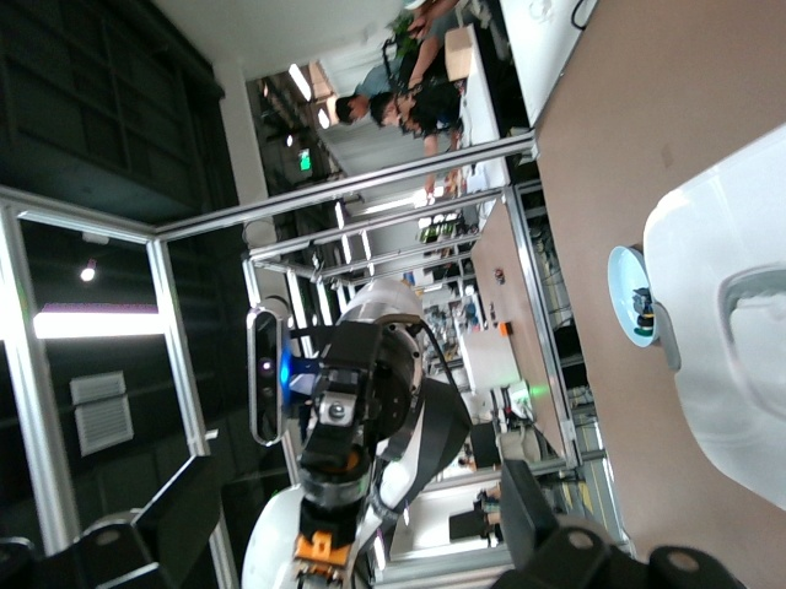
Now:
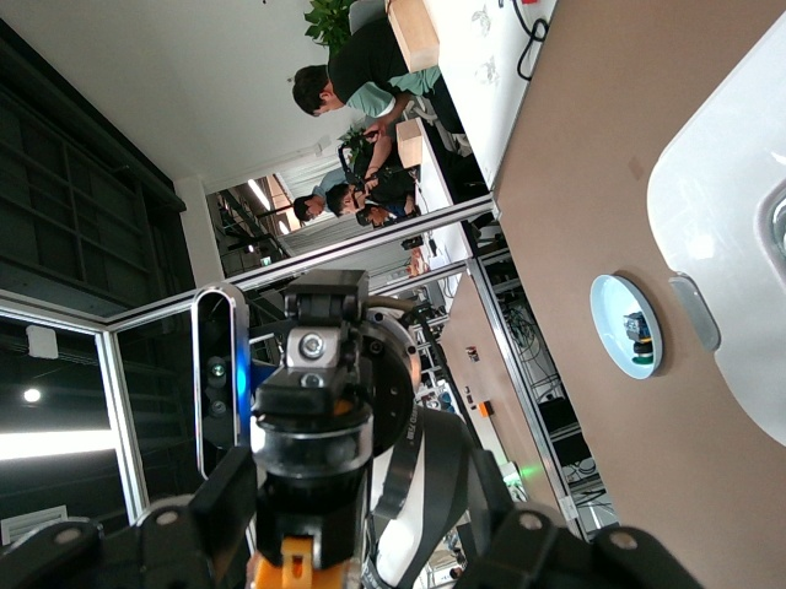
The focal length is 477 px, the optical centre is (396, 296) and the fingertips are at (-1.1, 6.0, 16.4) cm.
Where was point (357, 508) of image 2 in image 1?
[359, 513]
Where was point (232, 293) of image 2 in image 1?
[279, 311]
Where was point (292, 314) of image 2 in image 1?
[325, 377]
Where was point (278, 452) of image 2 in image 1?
[312, 486]
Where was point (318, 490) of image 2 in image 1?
[336, 508]
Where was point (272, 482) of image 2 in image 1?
[307, 500]
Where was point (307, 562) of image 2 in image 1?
[327, 545]
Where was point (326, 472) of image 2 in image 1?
[340, 503]
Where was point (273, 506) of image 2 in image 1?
[308, 514]
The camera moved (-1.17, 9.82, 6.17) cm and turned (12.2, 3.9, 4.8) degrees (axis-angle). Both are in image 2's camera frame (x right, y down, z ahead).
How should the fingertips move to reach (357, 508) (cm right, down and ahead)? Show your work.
Match in image 1: (359, 513)
Lens distortion: small
With the camera's turn undone = (359, 513) rotated by (-12.2, -3.9, -4.8) degrees = (344, 657)
Parallax in y = 657 - 508 = 149 px
Pixels from centre = 657 - 296 = 361 px
Depth = (focal length * move down - pixels from centre * move ahead) / parallax = (477 * 9.82 - 361 * 6.17) / 149 = (4684.14 - 2227.37) / 149 = 2456.77 / 149 = 16.5 cm
Right of the camera = (x - centre x) * depth / focal length = (357 - 396) * 16.5 / 477 = -1.3 cm
Down from the camera = (y - centre y) * depth / focal length = (508 - 296) * 16.5 / 477 = 7.3 cm
Offset = (right, down, depth) - fingertips = (-1.3, 7.3, 16.5) - (-1.1, 6.0, 16.4) = (-0.2, 1.3, 0.1) cm
Between the fingers? maybe
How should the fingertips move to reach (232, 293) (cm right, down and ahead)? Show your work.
Match in image 1: (279, 311)
Lens distortion: small
With the camera's turn undone = (279, 311) rotated by (-12.2, -3.9, -4.8) degrees = (246, 428)
Parallax in y = 428 - 293 = 135 px
Pixels from centre = 428 - 296 = 132 px
Depth = (focal length * move down - pixels from centre * move ahead) / parallax = (477 * 9.82 - 132 * 6.17) / 135 = (4684.14 - 814.44) / 135 = 3869.7 / 135 = 28.7 cm
Right of the camera = (x - centre x) * depth / focal length = (232 - 396) * 28.7 / 477 = -9.9 cm
Down from the camera = (y - centre y) * depth / focal length = (293 - 296) * 28.7 / 477 = -0.2 cm
Offset = (right, down, depth) - fingertips = (-9.9, -0.2, 28.7) - (-1.1, 6.0, 16.4) = (-8.8, -6.2, 12.3) cm
Between the fingers? no
